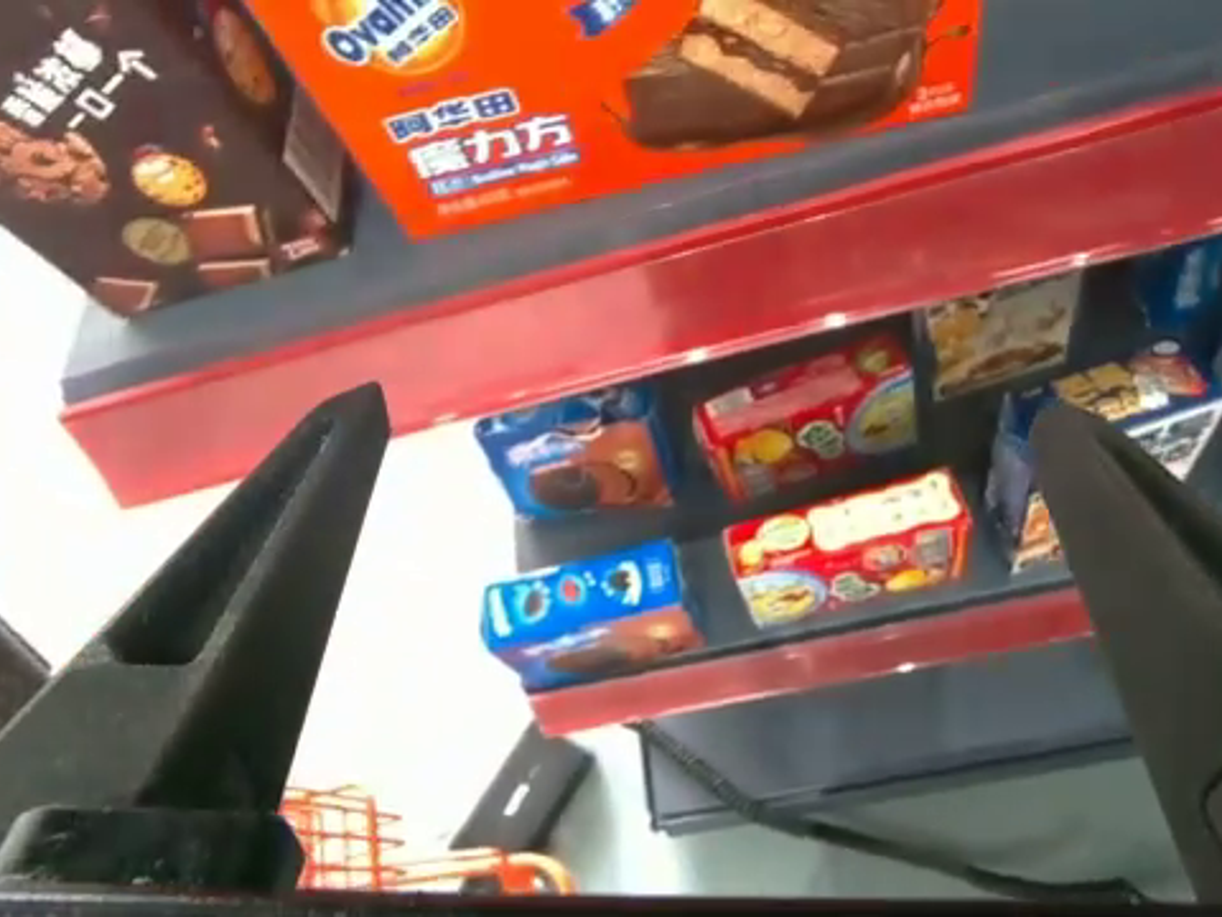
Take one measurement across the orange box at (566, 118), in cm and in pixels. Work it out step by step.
Actual size ≈ 15.1 cm
Endpoints: (327, 118), (927, 118)
Size in the image = 927 − 327 = 600 px
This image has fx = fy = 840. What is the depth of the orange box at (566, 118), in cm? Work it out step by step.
Depth = focal length × actual size / size in the image = 840 × 15.1 / 600 = 21.1 cm
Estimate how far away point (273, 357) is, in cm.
23.2
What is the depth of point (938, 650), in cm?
53.8
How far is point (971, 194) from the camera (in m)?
0.210
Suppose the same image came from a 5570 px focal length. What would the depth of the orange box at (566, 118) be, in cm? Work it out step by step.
Depth = focal length × actual size / size in the image = 5570 × 15.1 / 600 = 140.2 cm
